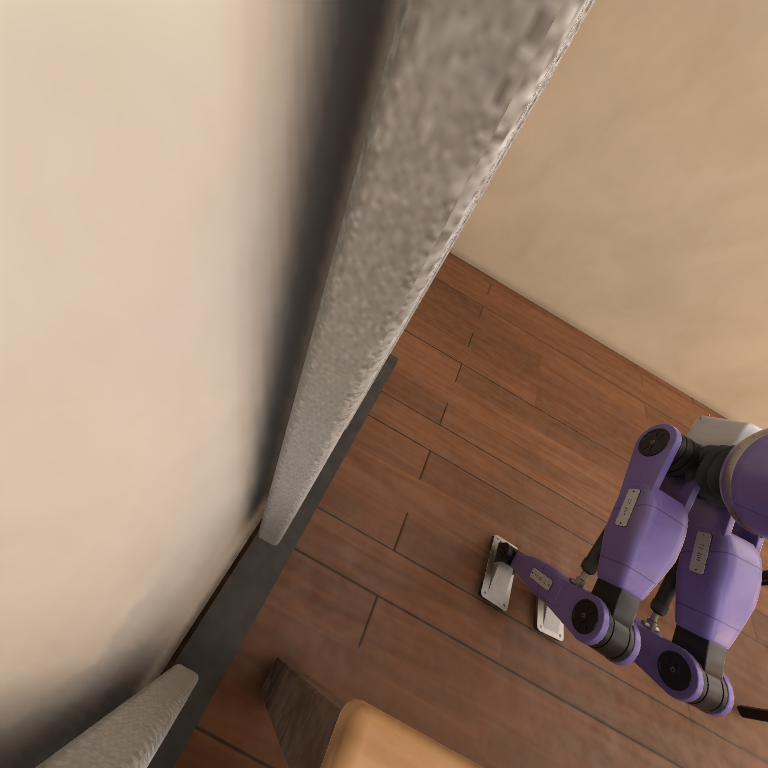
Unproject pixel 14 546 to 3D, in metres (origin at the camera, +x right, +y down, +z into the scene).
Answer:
(-0.134, 0.059, 0.124)

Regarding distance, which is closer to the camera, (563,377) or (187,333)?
(187,333)

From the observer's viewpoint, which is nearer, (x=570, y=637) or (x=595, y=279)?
(x=570, y=637)

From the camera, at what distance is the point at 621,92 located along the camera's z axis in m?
1.43

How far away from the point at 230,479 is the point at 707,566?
3.194 ft

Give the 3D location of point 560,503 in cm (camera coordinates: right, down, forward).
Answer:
(71.6, 48.5, 139.2)

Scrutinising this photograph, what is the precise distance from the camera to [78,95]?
71 millimetres

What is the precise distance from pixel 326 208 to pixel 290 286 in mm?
55

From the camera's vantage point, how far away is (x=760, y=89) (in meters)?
1.29

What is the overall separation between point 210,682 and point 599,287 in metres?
2.35

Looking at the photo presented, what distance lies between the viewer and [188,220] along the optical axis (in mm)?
117

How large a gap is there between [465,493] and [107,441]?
4.128 feet

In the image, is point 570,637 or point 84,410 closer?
point 84,410

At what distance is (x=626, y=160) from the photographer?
5.133 feet

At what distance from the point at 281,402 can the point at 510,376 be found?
1514 mm

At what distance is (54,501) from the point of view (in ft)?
0.43

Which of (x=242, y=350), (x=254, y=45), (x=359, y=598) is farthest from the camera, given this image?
(x=359, y=598)

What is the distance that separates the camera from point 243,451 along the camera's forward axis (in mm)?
363

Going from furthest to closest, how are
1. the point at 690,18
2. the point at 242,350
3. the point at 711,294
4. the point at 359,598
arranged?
the point at 711,294
the point at 690,18
the point at 359,598
the point at 242,350

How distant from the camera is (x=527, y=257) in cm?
201.6

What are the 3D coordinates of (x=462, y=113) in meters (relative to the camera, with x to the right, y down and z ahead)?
(0.026, -0.089, 0.113)

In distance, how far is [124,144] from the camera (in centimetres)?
8.4

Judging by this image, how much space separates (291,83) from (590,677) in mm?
1542
